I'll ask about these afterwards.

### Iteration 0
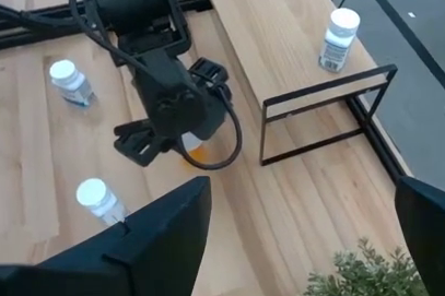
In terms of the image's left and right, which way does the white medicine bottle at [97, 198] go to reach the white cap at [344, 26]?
Right.

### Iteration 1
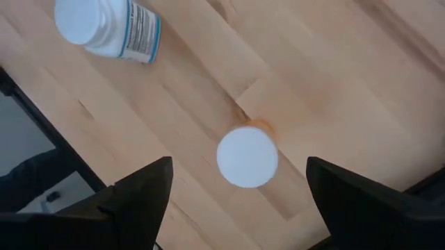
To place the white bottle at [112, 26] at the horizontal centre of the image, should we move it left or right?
Right.
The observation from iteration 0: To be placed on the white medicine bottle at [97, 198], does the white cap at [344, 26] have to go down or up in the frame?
Down.
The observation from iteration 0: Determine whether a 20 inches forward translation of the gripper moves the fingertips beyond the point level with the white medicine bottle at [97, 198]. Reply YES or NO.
YES.
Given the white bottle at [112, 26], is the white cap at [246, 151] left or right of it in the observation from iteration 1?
Right.
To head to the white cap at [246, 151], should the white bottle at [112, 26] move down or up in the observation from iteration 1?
Down.
